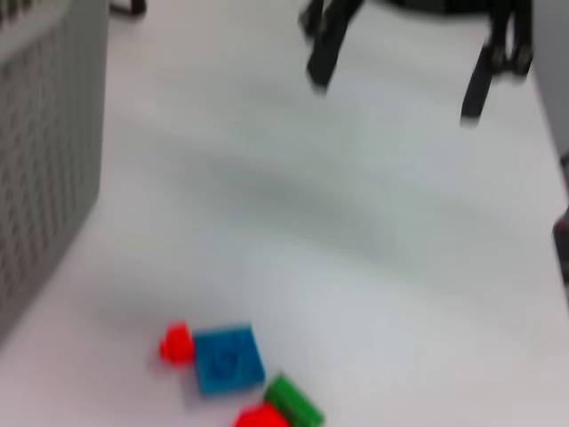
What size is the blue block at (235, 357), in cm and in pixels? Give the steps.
Physical span ≈ 3.2 cm
Edges: (196, 365), (259, 353)
Span in the image = √((259 − 196)² + (365 − 353)²) = 64 px
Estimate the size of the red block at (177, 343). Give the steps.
Physical span ≈ 2.0 cm
Edges: (177, 324), (177, 365)
Span in the image = 365 − 324 = 41 px
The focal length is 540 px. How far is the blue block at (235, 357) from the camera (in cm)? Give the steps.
Depth = focal length × physical span / span in the image = 540 × 3.2 / 64 = 27.0 cm
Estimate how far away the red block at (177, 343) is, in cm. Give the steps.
Depth = focal length × physical span / span in the image = 540 × 2.0 / 41 = 26.3 cm
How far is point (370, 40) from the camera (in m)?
0.607
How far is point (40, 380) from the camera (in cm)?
25.3
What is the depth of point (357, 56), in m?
0.572
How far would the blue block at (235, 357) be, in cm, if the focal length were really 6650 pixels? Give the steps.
Depth = focal length × physical span / span in the image = 6650 × 3.2 / 64 = 332.5 cm
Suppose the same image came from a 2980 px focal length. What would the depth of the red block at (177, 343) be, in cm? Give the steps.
Depth = focal length × physical span / span in the image = 2980 × 2.0 / 41 = 145.4 cm
